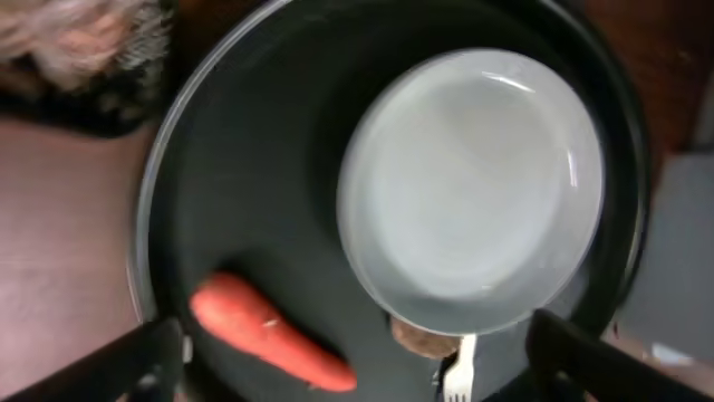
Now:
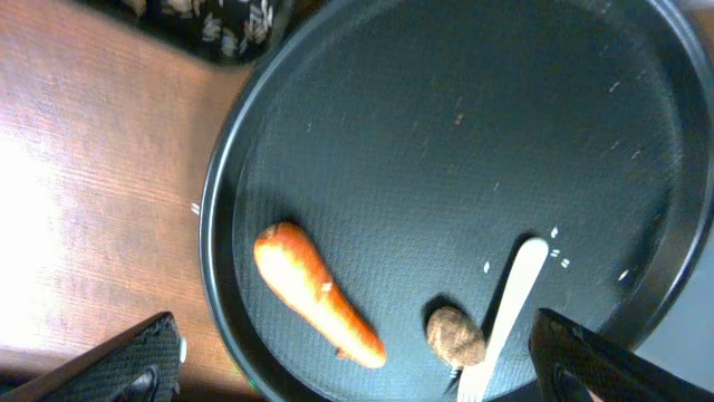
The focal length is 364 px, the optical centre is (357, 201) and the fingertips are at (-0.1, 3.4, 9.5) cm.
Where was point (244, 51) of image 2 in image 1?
[140, 116]
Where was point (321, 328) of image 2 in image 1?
[279, 364]
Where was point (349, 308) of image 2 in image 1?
[304, 339]
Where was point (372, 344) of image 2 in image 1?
[335, 369]
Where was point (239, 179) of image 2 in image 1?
[165, 236]
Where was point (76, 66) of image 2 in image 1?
out of view
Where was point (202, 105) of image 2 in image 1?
[114, 173]
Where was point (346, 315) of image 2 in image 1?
[299, 346]
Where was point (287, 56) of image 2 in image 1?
[176, 112]
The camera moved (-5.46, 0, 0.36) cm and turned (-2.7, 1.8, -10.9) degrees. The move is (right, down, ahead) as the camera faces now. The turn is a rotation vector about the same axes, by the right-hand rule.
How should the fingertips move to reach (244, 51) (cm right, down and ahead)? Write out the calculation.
In image 1: (140, 116)
Lens distortion: small
With the camera's turn undone = (140, 116) rotated by (2.7, -1.8, 10.9) degrees = (143, 54)
Shift in x = 143 − 244 = -101 px
Pixels from centre = 143 − 357 = -214 px
Depth = (focal length × move right − pixels from centre × move ahead) ÷ shift = (364 × (-5.46) − (-214) × 0.36) ÷ (-101) = (-1987.44 − (-77.04)) ÷ (-101) = -1910.4 ÷ (-101) = 18.9 cm
Right of the camera = (x − centre x) × depth ÷ focal length = (244 − 357) × 18.9 ÷ 364 = -5.9 cm
Down from the camera = (y − centre y) × depth ÷ focal length = (51 − 201) × 18.9 ÷ 364 = -7.8 cm
Offset = (right, down, depth) − fingertips = (-5.9, -7.8, 18.9) − (-0.1, 3.4, 9.5) = (-5.8, -11.2, 9.4) cm
Between the fingers? no
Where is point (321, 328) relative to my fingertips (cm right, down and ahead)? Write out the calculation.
In image 1: (279, 364)
Lens distortion: small
With the camera's turn undone = (279, 364) rotated by (2.7, -1.8, 10.9) degrees = (241, 327)
Shift in x = 241 − 321 = -80 px
Pixels from centre = 241 − 357 = -116 px
Depth = (focal length × move right − pixels from centre × move ahead) ÷ shift = (364 × (-5.46) − (-116) × 0.36) ÷ (-80) = (-1987.44 − (-41.76)) ÷ (-80) = -1945.68 ÷ (-80) = 24.3 cm
Right of the camera = (x − centre x) × depth ÷ focal length = (321 − 357) × 24.3 ÷ 364 = -2.4 cm
Down from the camera = (y − centre y) × depth ÷ focal length = (328 − 201) × 24.3 ÷ 364 = 8.5 cm
Offset = (right, down, depth) − fingertips = (-2.4, 8.5, 24.3) − (-0.1, 3.4, 9.5) = (-2.3, 5.1, 14.8) cm
Between the fingers? no
